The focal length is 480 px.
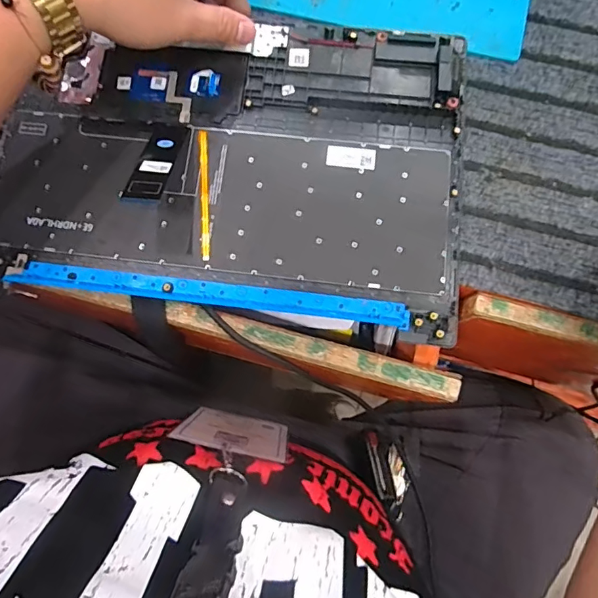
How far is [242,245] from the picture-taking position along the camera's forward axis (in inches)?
13.69

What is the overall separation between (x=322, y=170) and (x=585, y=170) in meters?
0.20

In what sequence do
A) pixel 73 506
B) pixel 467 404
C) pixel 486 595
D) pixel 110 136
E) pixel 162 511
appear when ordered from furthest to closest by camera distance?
1. pixel 467 404
2. pixel 486 595
3. pixel 110 136
4. pixel 162 511
5. pixel 73 506

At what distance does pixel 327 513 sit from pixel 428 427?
189mm

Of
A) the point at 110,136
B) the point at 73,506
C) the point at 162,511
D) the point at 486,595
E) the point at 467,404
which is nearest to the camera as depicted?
the point at 73,506

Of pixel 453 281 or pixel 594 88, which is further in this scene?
pixel 594 88

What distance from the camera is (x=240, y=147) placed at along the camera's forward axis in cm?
36.0

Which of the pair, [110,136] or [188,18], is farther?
[110,136]

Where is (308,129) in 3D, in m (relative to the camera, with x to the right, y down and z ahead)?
(0.006, -0.130, 0.364)

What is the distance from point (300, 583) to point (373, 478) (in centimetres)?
16.9

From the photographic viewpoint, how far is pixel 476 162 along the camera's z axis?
369mm

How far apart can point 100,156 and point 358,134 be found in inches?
7.79

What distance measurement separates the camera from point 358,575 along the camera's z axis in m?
0.31

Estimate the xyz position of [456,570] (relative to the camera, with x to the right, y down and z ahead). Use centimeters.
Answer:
(13.7, 23.8, 45.0)

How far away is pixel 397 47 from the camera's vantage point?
0.38 m

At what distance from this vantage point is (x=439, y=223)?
0.35 meters

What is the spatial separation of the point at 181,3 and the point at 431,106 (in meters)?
0.20

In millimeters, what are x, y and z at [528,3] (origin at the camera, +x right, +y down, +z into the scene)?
(187, -243, 395)

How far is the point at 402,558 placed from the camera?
392 mm

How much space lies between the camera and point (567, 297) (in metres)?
0.35

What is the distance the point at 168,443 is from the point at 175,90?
280 mm

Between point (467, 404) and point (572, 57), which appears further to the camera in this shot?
point (467, 404)

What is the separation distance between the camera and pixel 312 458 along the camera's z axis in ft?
1.42
